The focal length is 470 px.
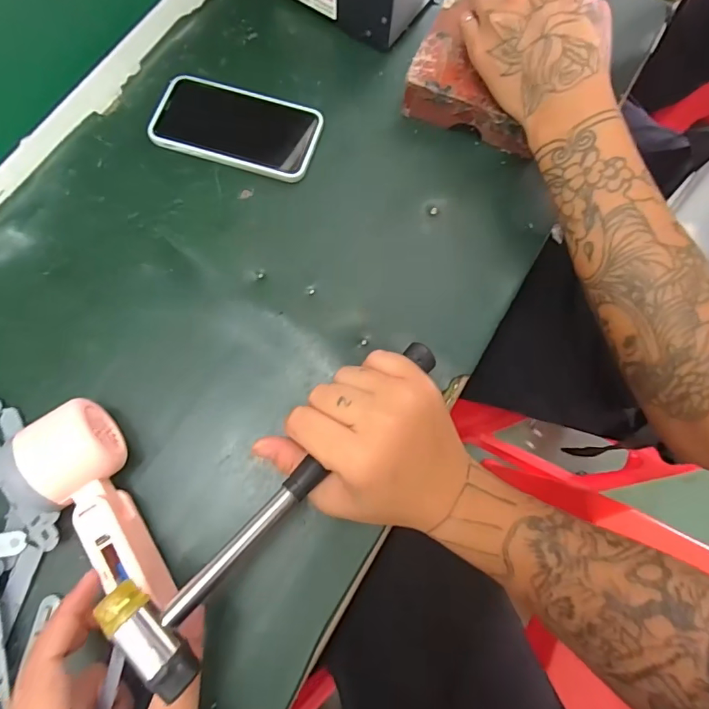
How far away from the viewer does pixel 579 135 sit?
0.32m

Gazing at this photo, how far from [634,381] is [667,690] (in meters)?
0.18

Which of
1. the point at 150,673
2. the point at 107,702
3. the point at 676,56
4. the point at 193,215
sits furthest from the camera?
the point at 676,56

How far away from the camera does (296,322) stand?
371 mm

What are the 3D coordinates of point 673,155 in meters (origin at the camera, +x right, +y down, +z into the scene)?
(0.374, -0.236, 0.547)

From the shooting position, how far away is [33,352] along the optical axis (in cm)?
36.1

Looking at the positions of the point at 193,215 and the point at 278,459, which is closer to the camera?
the point at 278,459

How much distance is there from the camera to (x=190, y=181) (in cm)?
39.7

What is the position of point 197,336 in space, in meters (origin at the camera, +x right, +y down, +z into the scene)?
(-0.126, -0.016, 0.368)

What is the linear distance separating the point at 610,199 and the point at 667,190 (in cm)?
28.9

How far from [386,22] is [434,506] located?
407 mm

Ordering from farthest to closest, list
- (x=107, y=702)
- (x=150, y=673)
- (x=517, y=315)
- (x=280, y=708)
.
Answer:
(x=517, y=315) > (x=280, y=708) > (x=107, y=702) > (x=150, y=673)

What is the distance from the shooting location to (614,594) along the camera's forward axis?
292mm

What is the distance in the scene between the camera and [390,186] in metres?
0.41

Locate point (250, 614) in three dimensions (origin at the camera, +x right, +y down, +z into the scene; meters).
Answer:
(-0.071, 0.174, 0.325)

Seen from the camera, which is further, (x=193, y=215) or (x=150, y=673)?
(x=193, y=215)

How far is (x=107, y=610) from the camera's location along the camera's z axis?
241mm

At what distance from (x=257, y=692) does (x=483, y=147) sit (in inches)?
17.86

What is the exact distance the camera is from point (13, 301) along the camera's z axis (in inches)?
14.50

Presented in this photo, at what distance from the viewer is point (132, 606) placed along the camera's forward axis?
9.76 inches

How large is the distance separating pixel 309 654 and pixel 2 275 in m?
0.37

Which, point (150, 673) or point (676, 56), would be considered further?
point (676, 56)

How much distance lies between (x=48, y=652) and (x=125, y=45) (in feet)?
1.57
